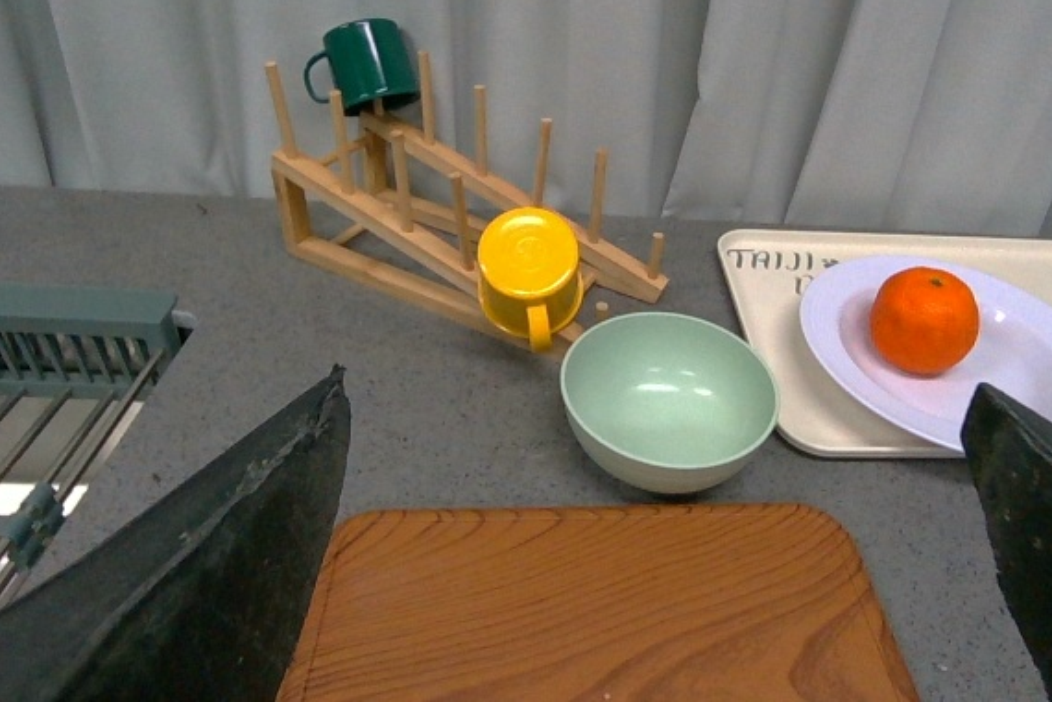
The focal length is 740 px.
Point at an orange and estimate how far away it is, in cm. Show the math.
Position in the image: (925, 318)
Edges: (903, 370), (946, 272)
Apparent size = √((946 - 903)² + (370 - 272)²) = 107 px
Real size ≈ 7.9 cm
Depth = focal length × real size / apparent size = 740 × 7.9 / 107 = 54.6 cm
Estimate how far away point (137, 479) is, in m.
0.444
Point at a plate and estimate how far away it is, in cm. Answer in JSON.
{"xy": [1032, 351], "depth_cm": 58.8}
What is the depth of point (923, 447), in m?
0.497
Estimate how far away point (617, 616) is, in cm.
37.8
